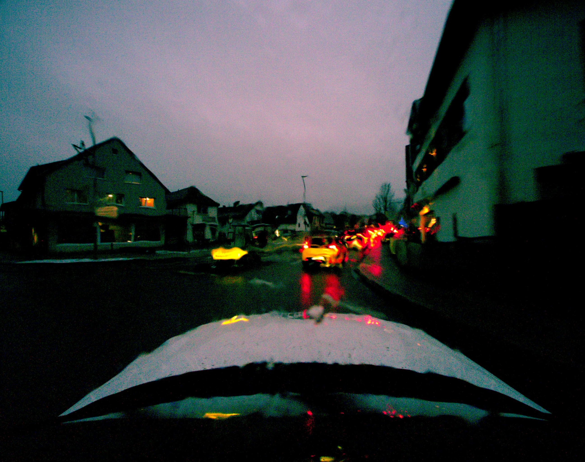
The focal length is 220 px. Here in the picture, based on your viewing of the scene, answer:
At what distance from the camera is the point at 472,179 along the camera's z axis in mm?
6922

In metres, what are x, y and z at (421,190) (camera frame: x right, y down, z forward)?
(9.21, -2.89, 16.15)

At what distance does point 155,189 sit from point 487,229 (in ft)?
104

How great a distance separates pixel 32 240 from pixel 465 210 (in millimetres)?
51820

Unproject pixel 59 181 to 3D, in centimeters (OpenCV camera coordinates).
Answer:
(-2266, -453, 2092)

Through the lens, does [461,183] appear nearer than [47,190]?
Yes

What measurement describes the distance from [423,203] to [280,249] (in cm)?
1299

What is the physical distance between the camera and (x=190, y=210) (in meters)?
32.0

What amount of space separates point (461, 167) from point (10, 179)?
33556 millimetres

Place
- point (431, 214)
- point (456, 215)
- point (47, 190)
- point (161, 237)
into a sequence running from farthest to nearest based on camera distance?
1. point (161, 237)
2. point (47, 190)
3. point (431, 214)
4. point (456, 215)

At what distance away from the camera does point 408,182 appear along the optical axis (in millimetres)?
23895

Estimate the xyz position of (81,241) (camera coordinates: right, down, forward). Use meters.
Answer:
(-21.73, 1.21, 22.15)

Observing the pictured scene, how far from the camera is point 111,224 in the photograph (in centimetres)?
1355

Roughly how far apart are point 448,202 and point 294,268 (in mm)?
7260

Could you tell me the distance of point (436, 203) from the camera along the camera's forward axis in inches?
465

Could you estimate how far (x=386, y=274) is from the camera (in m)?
7.44

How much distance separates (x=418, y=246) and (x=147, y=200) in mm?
30387

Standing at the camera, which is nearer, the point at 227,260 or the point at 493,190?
the point at 493,190

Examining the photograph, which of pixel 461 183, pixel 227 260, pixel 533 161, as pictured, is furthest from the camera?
pixel 227 260

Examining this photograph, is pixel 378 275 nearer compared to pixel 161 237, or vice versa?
pixel 378 275

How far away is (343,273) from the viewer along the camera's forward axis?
842 cm

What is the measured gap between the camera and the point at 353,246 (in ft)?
68.8

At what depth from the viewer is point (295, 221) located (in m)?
58.2
